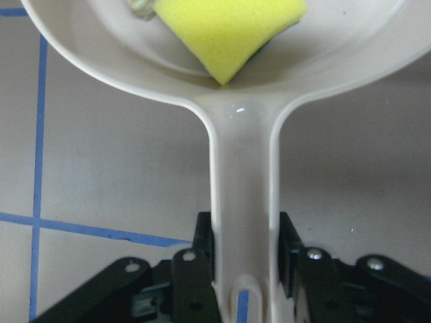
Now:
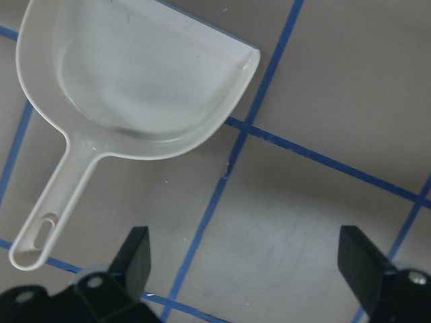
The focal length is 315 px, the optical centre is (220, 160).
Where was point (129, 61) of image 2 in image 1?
out of view
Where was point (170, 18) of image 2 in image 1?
out of view
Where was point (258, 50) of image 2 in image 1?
out of view
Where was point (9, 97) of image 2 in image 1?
[28, 65]
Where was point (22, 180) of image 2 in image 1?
[53, 143]
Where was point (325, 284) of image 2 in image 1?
out of view
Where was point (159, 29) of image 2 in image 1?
out of view
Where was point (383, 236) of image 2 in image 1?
out of view
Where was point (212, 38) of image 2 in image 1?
out of view
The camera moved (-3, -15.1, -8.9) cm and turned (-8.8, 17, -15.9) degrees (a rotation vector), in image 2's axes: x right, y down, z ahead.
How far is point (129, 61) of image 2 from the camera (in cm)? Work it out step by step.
In image 1: out of view, so can't triangulate
Estimated depth ≈ 34.4 cm
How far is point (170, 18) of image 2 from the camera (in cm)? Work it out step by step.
In image 1: out of view, so can't triangulate
Estimated depth ≈ 33.9 cm
